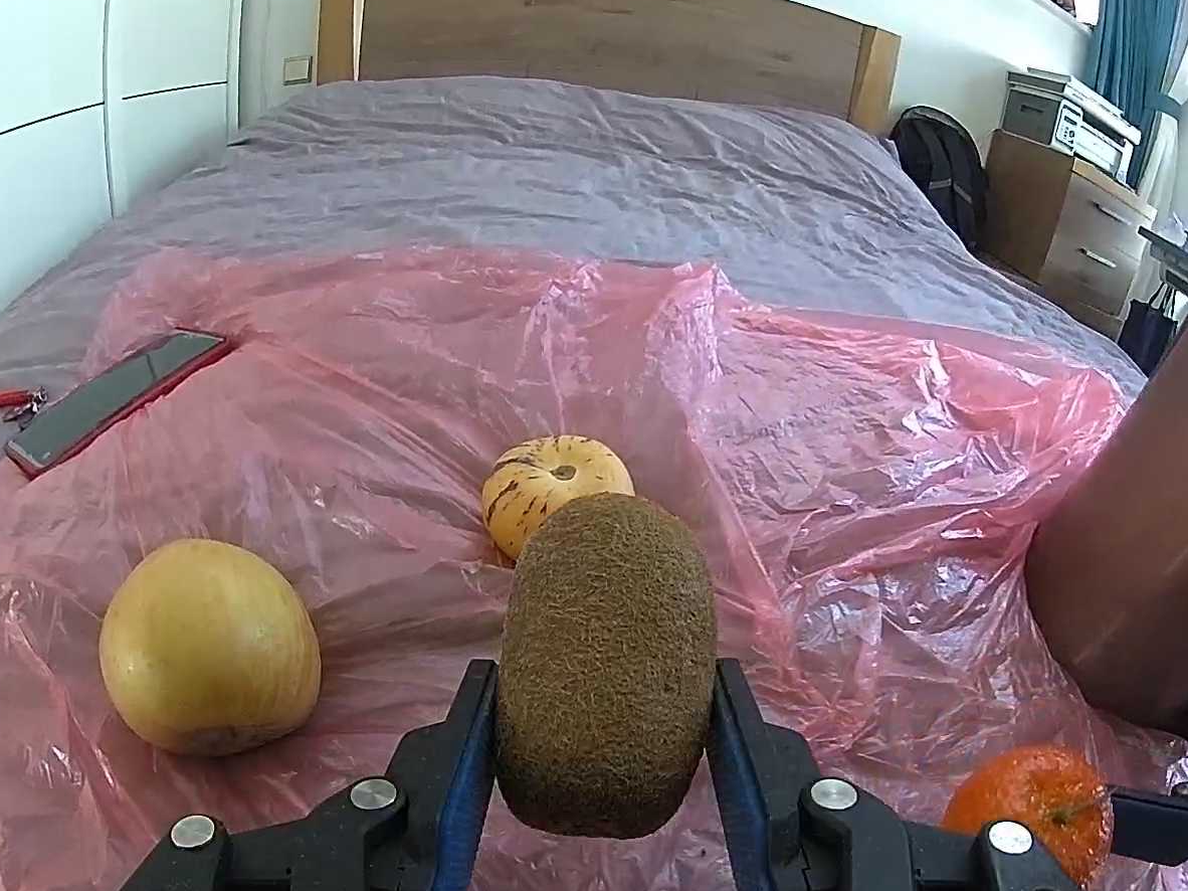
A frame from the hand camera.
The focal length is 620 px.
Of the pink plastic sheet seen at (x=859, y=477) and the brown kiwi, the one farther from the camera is the pink plastic sheet.
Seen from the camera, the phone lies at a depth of 12 inches.
